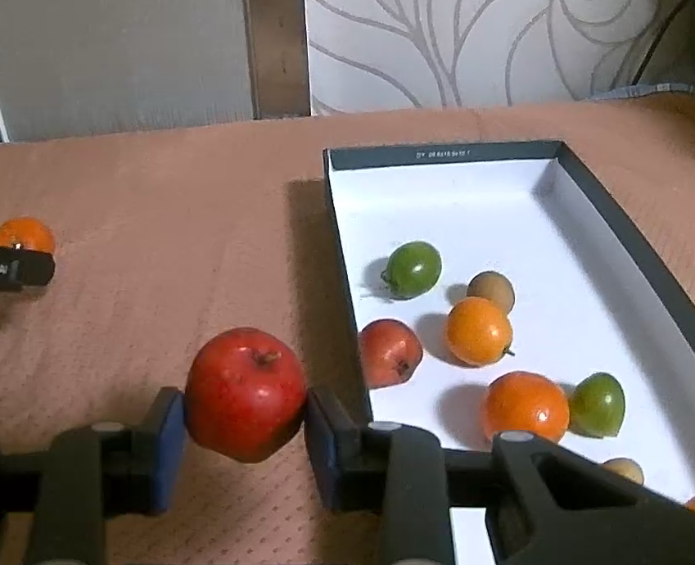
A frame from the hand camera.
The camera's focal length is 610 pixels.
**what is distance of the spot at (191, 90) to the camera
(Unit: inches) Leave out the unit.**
22.6

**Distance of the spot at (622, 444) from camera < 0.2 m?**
no

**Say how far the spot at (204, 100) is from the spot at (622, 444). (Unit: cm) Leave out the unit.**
49.6

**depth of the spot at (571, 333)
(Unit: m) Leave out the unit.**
0.317

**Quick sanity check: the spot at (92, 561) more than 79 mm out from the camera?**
no

